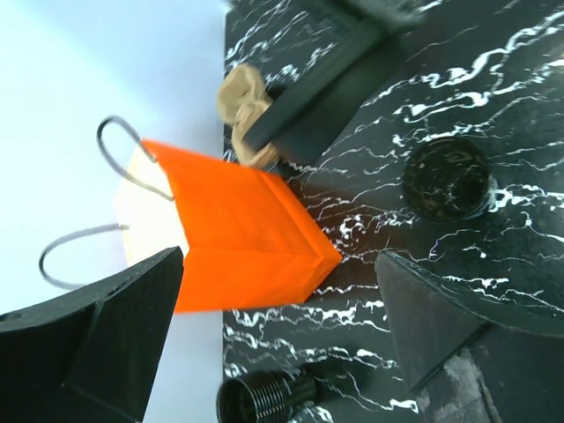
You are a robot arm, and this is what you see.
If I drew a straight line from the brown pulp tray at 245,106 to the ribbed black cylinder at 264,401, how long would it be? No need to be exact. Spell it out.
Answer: four hundred eighty-three millimetres
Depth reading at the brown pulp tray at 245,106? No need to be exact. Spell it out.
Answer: six hundred thirty-one millimetres
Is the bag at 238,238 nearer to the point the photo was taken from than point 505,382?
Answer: nope
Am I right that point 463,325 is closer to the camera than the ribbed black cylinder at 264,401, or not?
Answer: yep
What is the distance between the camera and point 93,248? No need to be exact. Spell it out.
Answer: five hundred sixty-one millimetres
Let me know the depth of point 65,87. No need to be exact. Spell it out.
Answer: five hundred sixty-four millimetres
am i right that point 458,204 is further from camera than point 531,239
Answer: yep
